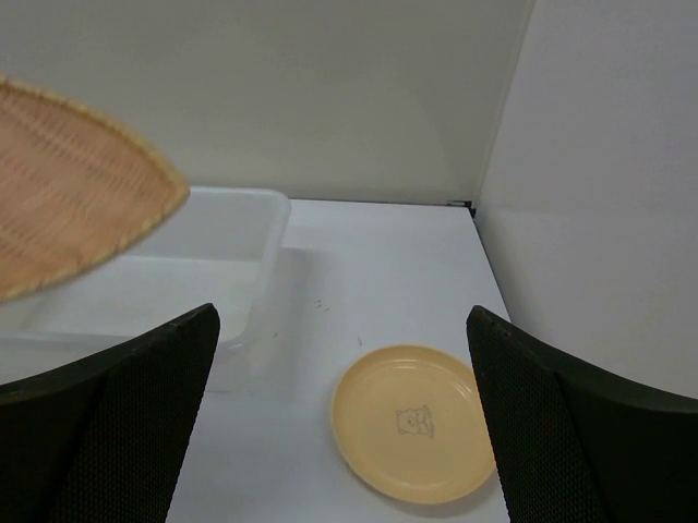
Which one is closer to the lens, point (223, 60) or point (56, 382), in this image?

Point (56, 382).

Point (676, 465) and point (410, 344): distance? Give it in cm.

53.6 cm.

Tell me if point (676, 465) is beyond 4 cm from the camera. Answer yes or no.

Yes.

